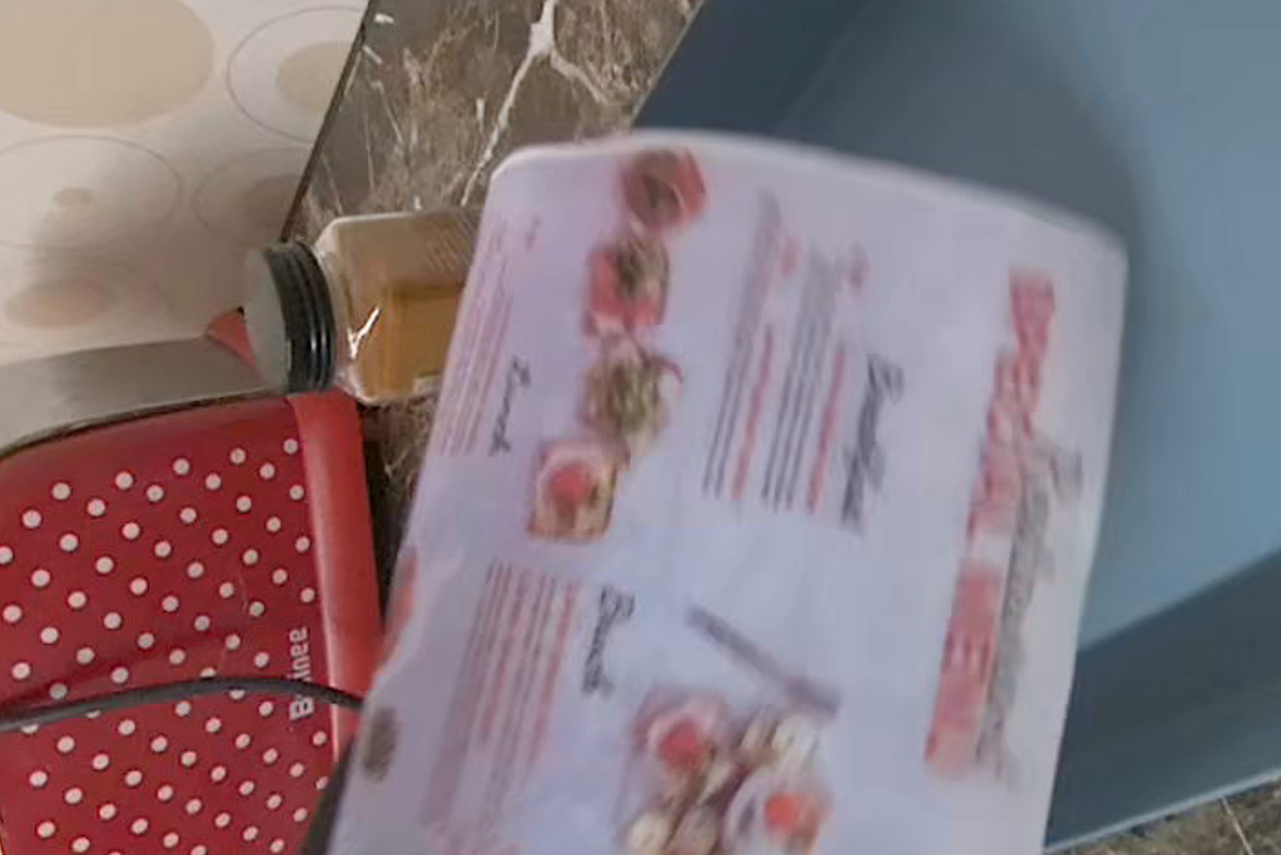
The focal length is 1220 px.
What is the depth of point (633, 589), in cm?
20.8
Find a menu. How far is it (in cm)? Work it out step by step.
Location: (735, 622)
Opposite edges: (401, 523), (1076, 674)
Apparent span = √((1076 − 401)² + (674 − 523)²) = 692 px
Physical span ≈ 12.7 cm
Distance from the camera = focal length × physical span / apparent span = 1220 × 12.7 / 692 = 22.4 cm
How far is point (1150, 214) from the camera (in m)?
0.24
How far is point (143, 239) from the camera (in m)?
0.70
